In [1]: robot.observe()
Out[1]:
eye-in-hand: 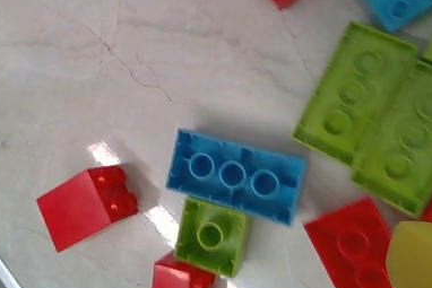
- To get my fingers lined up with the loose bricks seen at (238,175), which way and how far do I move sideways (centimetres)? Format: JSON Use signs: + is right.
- {"right_cm": 3.7}
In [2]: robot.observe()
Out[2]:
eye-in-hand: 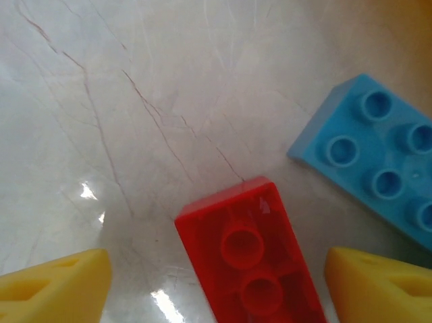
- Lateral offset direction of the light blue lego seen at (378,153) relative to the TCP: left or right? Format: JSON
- {"answer": "right"}
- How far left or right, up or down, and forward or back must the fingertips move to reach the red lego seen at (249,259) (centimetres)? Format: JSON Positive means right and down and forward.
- {"right_cm": 1.0, "down_cm": -1.0, "forward_cm": -0.8}
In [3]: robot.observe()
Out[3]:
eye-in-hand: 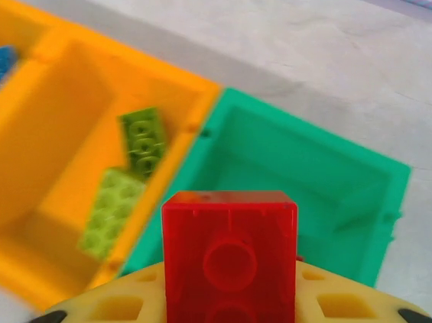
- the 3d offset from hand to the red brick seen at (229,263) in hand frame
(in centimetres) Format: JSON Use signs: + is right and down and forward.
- {"right_cm": -0.1, "down_cm": -2.7, "forward_cm": -2.1}
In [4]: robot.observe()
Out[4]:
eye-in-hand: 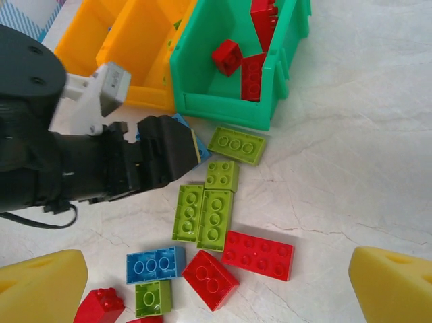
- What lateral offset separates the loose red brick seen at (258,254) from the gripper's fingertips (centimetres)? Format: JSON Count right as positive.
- {"right_cm": 4.0}
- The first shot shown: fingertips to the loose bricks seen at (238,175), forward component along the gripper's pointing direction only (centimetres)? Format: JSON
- {"answer_cm": 10.8}
